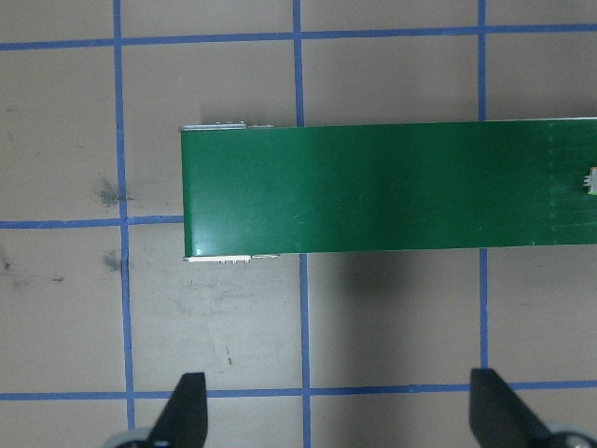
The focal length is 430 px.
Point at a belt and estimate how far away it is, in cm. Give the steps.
Pixel: (373, 186)
Edges: (388, 124), (392, 249)
Size in pixels = sqrt((392 - 388)^2 + (249 - 124)^2) = 125 px
Physical size: about 14.8 cm
Depth = focal length * physical size / size in pixels = 430 * 14.8 / 125 = 50.9 cm
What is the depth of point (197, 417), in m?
0.13
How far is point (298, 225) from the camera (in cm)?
51.4
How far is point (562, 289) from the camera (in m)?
0.58
